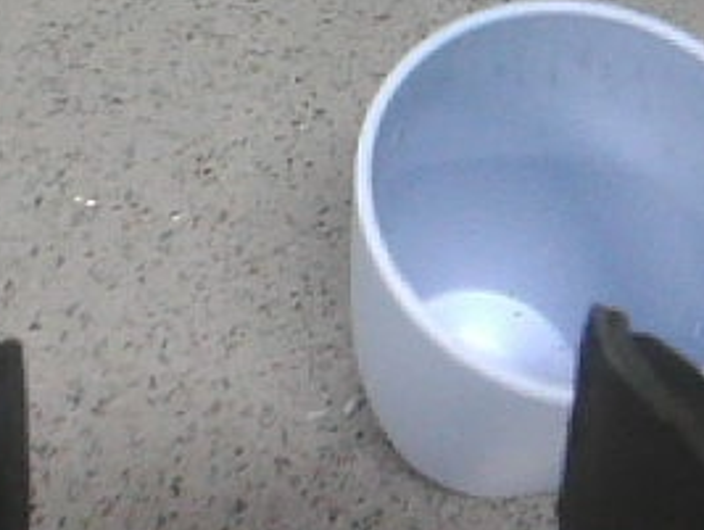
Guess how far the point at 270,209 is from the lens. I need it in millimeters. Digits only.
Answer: 334
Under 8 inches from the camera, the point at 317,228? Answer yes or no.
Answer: no
